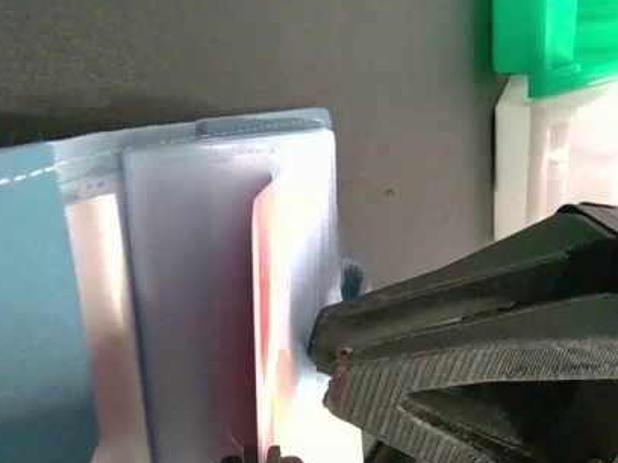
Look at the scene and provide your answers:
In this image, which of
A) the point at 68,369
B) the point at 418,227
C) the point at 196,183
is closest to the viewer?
the point at 68,369

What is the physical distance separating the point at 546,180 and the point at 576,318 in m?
0.275

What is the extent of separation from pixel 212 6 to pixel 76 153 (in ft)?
0.168

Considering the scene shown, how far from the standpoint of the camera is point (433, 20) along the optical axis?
0.839ft

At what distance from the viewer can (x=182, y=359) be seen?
0.315 feet

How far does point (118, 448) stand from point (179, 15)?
7.5cm

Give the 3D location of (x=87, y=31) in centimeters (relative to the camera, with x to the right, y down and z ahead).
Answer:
(-3.3, -3.0, 8.8)

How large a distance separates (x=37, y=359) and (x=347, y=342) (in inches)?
3.32

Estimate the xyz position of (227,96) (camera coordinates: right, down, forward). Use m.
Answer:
(-0.017, -0.027, 0.123)

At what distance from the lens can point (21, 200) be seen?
6.6cm

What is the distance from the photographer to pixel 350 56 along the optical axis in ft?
0.587

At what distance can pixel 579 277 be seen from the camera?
0.154m

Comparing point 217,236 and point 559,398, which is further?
point 559,398

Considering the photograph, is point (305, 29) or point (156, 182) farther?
point (305, 29)

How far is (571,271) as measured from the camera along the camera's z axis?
5.98 inches

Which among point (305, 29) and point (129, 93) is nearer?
point (129, 93)

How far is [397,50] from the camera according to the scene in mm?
217

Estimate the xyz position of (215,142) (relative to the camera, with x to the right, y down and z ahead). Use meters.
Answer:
(-0.016, -0.015, 0.100)

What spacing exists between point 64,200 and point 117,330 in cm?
2.2

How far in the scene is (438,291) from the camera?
14.3 cm

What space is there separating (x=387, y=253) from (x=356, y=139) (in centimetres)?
5.1

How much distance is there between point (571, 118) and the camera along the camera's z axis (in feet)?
1.191

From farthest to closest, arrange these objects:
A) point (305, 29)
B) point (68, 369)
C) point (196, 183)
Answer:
point (305, 29)
point (196, 183)
point (68, 369)
